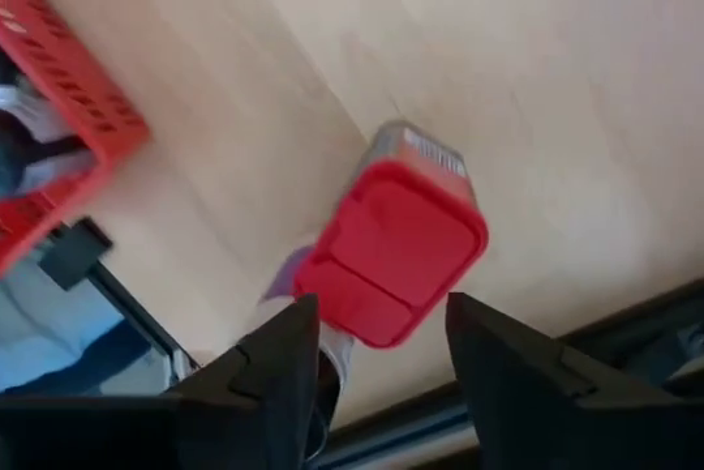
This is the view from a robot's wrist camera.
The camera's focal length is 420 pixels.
How much must you move, and which ways, to put your fingers on the red-lidded container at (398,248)? Give it in mm. No need to be exact.
right by 8, then up by 3, then forward by 34
